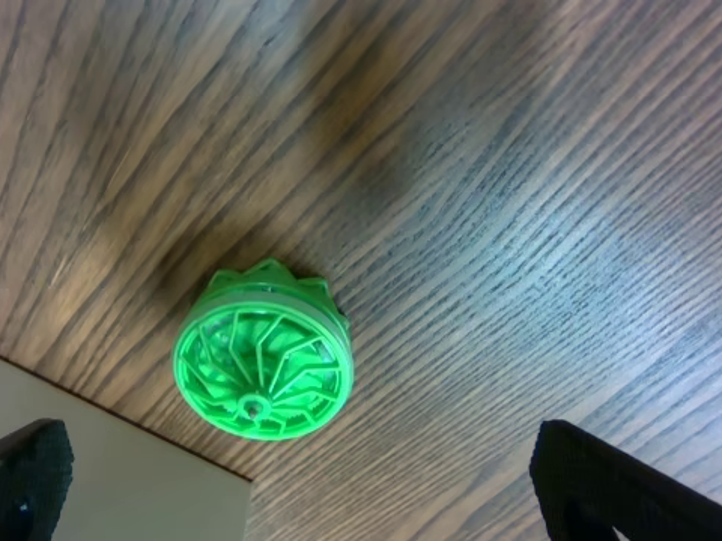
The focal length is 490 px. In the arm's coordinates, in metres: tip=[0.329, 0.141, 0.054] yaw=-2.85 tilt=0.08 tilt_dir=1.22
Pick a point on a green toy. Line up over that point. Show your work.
Green toy: at (262, 347)
Where the gripper would land: (300, 333)
Error right in the image ≈ -0.010 m
Error up in the image ≈ -0.006 m
Image right, in the arm's axes = (cos(yaw), sin(yaw)) = (cos(-2.85), sin(-2.85)) = (-0.958, -0.287)
Image up, in the arm's axes = (-sin(yaw), cos(yaw)) = (0.287, -0.958)
Move = error right × image right + error up × image up = -0.010 × (-0.958, -0.287) + (-0.006) × (0.287, -0.958) = (0.008, 0.009) m
Target = tip + move = (0.329, 0.141) + (0.008, 0.009) = (0.337, 0.150) m
Distance to move = √(0.008² + 0.009²) = 0.012 m
Lined up already (within 0.02 m)? 0.012 < 0.02, so yes
